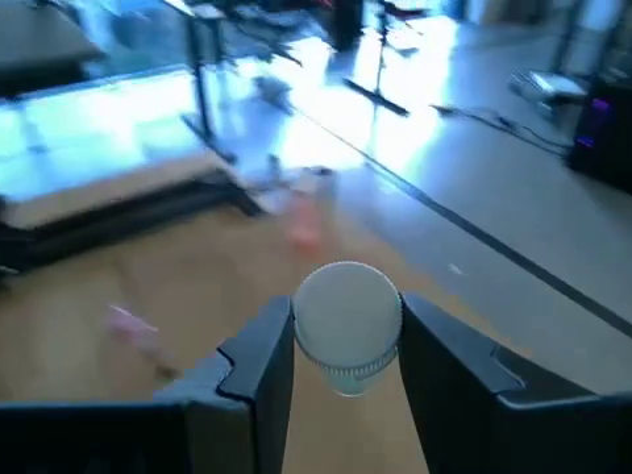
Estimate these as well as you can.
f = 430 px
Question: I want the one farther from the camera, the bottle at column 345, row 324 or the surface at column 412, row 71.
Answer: surface at column 412, row 71

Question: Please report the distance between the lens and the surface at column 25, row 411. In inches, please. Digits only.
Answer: 1.3

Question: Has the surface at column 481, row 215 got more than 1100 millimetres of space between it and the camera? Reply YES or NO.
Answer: YES

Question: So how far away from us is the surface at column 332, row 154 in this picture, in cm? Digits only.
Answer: 251.5

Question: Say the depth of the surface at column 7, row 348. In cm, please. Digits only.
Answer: 44.3

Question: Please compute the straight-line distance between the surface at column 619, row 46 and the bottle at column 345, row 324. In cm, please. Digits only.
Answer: 338.6

